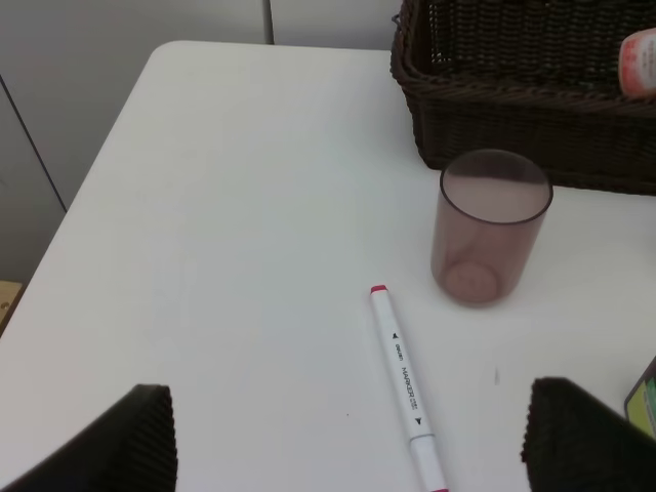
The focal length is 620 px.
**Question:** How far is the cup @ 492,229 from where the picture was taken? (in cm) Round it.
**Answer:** Depth: 34 cm.

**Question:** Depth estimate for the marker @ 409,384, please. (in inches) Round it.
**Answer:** The marker @ 409,384 sits about 14 in away.

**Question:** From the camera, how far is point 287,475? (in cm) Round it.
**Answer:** Approximately 34 cm.

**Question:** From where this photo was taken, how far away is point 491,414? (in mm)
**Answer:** Estimated at 358 mm.

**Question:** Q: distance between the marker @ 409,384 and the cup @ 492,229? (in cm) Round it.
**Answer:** Just about 10 cm.

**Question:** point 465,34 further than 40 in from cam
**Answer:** No.

